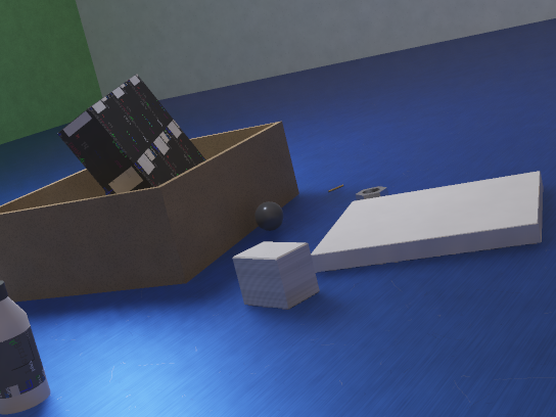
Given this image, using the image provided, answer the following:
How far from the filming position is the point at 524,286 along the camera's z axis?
75.3 centimetres

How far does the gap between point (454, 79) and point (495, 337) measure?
182.3 centimetres

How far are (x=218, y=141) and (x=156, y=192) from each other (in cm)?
40.7

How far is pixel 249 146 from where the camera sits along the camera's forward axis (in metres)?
1.229

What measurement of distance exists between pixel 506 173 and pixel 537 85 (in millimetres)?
806

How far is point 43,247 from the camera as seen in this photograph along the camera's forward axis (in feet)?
3.549

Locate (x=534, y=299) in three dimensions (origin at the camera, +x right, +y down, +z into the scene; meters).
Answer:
(0.212, 0.076, 0.720)

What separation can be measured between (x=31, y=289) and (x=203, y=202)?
25.7 centimetres

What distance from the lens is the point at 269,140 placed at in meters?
1.294

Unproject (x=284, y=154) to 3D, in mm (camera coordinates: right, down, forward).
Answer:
(10, -84, 1340)

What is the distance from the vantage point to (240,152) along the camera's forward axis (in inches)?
47.19

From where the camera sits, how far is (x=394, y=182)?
1288 millimetres

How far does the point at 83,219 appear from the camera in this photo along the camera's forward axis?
3.432 feet

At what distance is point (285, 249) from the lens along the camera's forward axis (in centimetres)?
84.9

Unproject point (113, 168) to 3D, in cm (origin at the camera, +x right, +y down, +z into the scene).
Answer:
(-21.0, -5.2, 108.6)

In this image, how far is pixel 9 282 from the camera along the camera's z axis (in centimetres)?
111.9
